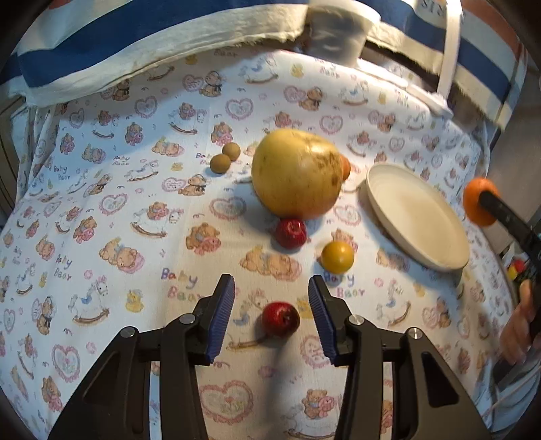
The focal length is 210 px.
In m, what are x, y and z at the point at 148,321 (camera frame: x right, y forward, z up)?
(-0.086, 0.118, -0.067)

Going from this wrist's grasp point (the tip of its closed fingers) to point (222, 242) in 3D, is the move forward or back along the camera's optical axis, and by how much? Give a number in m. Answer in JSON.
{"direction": "forward", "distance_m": 0.042}

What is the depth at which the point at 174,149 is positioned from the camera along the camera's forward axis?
9.80 inches

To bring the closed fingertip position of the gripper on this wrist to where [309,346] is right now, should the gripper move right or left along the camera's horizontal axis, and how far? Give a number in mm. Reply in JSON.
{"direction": "right", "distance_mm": 29}

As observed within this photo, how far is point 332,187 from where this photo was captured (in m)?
0.166

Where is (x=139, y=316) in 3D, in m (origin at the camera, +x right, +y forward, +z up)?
(-0.094, 0.118, -0.065)

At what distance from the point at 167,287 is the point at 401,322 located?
0.657 feet

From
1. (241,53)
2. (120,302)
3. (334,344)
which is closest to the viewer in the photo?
(334,344)

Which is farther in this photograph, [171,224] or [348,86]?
[348,86]

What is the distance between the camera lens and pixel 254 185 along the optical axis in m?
0.185

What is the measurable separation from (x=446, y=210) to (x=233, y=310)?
1.158 ft

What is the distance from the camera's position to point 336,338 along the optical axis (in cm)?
6.5

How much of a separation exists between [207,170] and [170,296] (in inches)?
6.06

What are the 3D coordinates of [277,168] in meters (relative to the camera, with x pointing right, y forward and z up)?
(0.006, 0.161, 0.046)

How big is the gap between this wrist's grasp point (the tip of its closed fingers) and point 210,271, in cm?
5.1

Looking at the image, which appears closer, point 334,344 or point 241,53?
point 334,344

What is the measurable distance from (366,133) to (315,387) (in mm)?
329

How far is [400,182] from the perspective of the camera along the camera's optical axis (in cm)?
28.2

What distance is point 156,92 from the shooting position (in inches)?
7.90

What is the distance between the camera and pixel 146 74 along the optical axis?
0.178 metres

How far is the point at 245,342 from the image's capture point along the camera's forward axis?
0.124 m

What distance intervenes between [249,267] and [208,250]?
3.7 cm

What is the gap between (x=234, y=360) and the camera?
0.114 m

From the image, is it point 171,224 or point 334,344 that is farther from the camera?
point 171,224

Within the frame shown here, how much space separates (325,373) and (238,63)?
317mm

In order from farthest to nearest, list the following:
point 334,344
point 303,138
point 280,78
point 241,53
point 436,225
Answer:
point 436,225, point 280,78, point 241,53, point 303,138, point 334,344

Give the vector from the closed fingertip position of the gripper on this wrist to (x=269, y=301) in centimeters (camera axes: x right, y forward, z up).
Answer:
(0.0, 1.6, -2.1)
